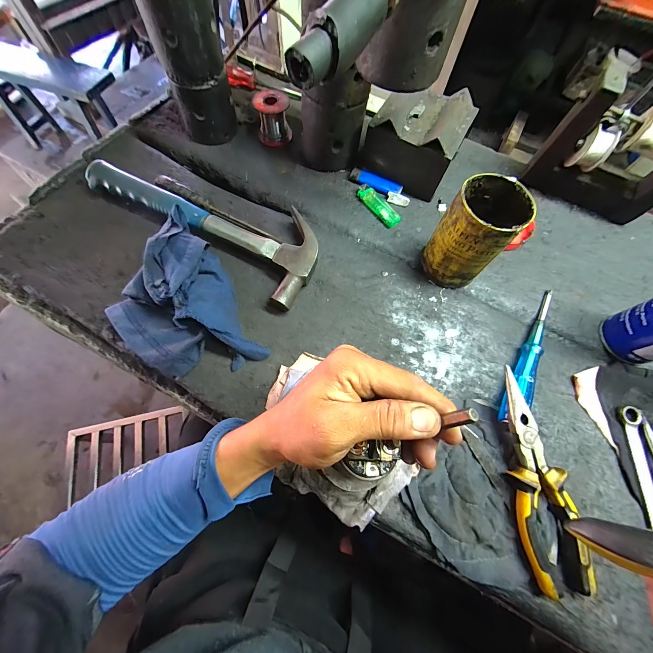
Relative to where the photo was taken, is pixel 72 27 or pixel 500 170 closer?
pixel 500 170

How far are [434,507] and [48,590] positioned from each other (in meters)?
0.301

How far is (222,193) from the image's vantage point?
0.431 metres

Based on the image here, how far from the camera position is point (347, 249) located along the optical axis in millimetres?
394

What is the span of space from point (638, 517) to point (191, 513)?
41.9 centimetres

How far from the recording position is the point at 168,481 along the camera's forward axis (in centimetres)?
23.0

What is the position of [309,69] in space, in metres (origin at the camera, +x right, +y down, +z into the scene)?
(-0.009, -0.139, 0.156)

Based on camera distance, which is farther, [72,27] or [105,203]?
[72,27]

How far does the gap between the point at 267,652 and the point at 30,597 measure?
0.680ft

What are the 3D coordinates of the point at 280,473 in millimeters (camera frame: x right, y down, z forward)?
(-47, 152, 298)

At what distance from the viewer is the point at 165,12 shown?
1.016ft

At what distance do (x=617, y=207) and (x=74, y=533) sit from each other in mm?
748

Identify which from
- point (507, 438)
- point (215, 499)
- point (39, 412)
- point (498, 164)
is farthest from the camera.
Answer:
point (39, 412)

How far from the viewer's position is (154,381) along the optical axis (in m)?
0.344

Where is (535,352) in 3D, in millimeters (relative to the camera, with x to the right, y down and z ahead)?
(243, 30, 334)

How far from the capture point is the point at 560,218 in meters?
0.439

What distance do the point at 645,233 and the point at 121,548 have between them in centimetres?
75.2

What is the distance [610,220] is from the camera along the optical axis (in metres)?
0.445

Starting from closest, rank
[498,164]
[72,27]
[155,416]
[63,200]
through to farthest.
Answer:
[63,200] < [498,164] < [155,416] < [72,27]

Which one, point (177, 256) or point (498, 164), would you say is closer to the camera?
point (177, 256)

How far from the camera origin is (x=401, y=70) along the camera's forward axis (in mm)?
267

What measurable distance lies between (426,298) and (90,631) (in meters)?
0.428

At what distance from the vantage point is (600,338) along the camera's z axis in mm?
361
